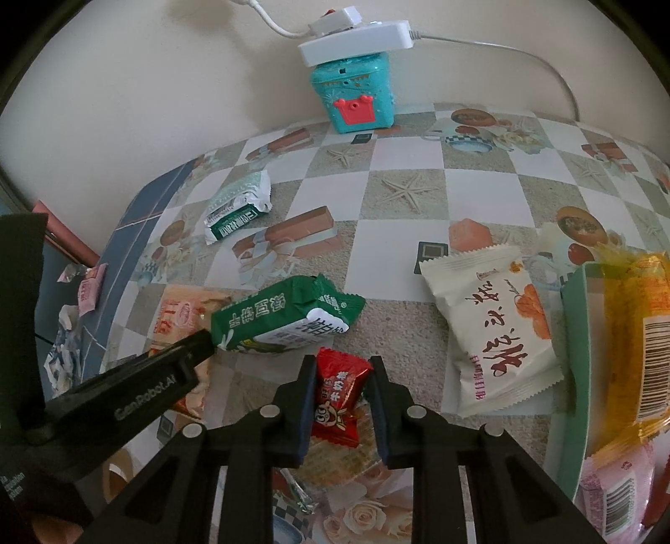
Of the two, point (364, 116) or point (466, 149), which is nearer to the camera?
point (466, 149)

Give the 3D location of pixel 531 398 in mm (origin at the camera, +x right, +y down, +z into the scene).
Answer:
(102, 55, 101)

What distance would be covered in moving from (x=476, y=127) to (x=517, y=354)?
0.245 meters

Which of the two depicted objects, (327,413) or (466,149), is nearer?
(327,413)

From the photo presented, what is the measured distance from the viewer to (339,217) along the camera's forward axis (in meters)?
0.195

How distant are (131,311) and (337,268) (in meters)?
0.263

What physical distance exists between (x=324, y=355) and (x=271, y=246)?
122 mm

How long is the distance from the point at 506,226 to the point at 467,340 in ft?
0.313

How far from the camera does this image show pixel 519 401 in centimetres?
9.4

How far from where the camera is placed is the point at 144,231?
12.71 inches

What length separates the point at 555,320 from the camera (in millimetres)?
112

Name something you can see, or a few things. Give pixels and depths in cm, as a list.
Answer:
- green-and-white wafer packet [284,318]: 11.6 cm
- small red foil candy wrapper [338,397]: 10.1 cm

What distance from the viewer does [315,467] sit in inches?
4.70

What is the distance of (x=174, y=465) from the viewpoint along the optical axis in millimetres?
50

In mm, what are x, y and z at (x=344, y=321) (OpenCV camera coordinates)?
(2, 14, 140)

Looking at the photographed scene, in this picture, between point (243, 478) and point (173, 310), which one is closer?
point (243, 478)

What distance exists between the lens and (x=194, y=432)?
0.063 m

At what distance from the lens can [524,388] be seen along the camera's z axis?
0.095m
